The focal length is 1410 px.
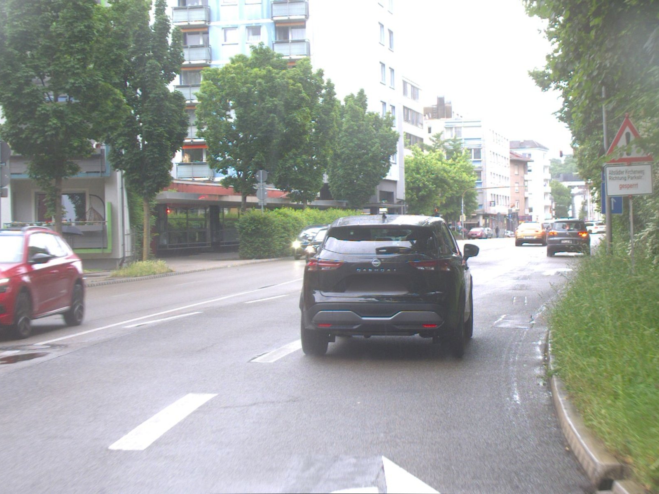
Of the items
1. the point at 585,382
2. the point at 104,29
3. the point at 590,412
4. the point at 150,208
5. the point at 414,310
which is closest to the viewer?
the point at 590,412

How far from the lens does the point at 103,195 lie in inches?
2089

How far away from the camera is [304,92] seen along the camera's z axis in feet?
218

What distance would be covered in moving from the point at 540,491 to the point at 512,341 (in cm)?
987

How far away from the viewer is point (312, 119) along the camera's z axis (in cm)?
6722

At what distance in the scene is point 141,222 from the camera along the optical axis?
5676 cm

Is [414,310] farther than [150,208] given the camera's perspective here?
No

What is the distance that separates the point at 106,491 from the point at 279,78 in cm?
5896

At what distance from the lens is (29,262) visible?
1964 cm

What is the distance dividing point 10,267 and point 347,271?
21.1ft

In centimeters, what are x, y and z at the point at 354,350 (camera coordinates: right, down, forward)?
(30, 120, 1652)

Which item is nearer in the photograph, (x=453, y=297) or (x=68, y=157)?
(x=453, y=297)

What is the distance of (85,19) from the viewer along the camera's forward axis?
131ft

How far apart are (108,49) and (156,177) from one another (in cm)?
781

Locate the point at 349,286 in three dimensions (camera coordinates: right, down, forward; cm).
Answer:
(21, 41, 1480)

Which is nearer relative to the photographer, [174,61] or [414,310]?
[414,310]

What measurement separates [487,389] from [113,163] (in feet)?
132

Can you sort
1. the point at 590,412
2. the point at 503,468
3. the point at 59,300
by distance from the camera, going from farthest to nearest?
the point at 59,300
the point at 590,412
the point at 503,468

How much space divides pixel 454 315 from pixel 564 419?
3918 mm

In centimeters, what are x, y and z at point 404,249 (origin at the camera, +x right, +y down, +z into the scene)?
(79, 2, 1478)

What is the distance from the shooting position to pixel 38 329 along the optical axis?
19349 millimetres

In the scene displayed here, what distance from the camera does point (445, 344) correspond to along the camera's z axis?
14.8 meters

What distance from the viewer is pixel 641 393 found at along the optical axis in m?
9.48
